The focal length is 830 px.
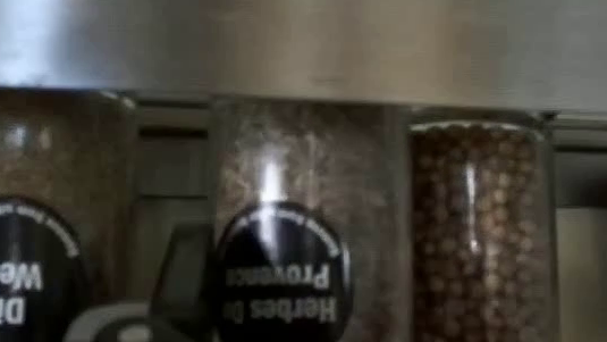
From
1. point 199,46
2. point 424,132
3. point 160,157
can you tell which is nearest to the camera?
point 199,46

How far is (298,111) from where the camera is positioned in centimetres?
14.4

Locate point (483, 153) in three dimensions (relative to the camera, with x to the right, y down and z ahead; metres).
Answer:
(0.037, -0.004, 0.172)

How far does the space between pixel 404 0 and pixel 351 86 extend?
0.019 meters

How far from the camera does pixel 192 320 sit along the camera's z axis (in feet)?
0.413

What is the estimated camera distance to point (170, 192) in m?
0.217

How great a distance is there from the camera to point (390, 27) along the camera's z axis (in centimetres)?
14.7

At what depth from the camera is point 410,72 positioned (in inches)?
5.75

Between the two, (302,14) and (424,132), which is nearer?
(302,14)

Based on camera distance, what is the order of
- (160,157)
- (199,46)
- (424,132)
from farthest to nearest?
(160,157) → (424,132) → (199,46)

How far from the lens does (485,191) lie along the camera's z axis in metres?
0.171

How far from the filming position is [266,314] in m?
0.142

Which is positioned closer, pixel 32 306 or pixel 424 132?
pixel 32 306

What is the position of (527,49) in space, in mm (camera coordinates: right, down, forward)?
(40, -22, 151)

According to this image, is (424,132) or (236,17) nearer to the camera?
(236,17)

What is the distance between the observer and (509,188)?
17.2cm

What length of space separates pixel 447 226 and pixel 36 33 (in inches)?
3.46

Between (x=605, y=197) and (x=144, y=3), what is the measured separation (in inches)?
6.33

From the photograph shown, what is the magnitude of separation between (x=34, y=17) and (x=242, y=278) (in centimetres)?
5.5

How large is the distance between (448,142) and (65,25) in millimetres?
81

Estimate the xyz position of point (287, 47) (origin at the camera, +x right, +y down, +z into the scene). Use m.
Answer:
(-0.003, -0.021, 0.142)

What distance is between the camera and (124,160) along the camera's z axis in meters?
0.166

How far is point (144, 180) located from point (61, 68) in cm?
8.4
